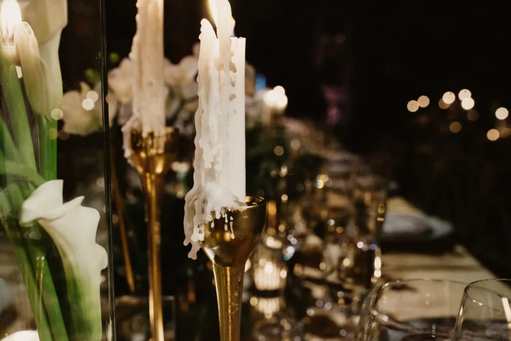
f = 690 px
For my lab report, what is the width of the blurred glassware at (x=269, y=266)?
Probably around 0.048 meters.

Length of the blurred glassware at (x=269, y=266) (longest side)?
About 0.073 meters.

What's the distance between the blurred glassware at (x=269, y=266) and the calla lily flower at (x=37, y=73)?
Roughly 0.515 meters.

